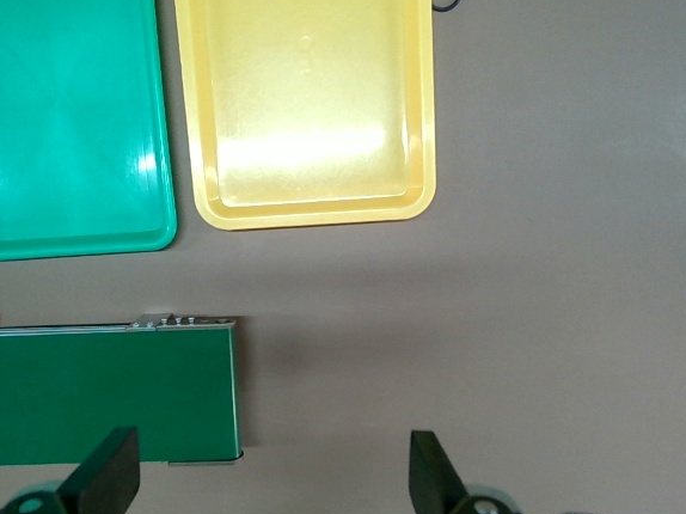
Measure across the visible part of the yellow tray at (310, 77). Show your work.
Real size ≈ 26.3 cm
Opposite edges: (187, 107), (433, 102)
Size in pixels = sqrt((433 - 187)^2 + (107 - 102)^2) = 246 px
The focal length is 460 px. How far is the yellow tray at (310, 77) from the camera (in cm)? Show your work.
Distance = focal length * real size / size in pixels = 460 * 26.3 / 246 = 49.2 cm
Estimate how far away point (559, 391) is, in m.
0.569
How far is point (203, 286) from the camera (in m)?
0.550
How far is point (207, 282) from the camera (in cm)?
54.9
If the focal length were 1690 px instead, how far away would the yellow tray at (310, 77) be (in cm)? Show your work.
Distance = focal length * real size / size in pixels = 1690 * 26.3 / 246 = 180.7 cm
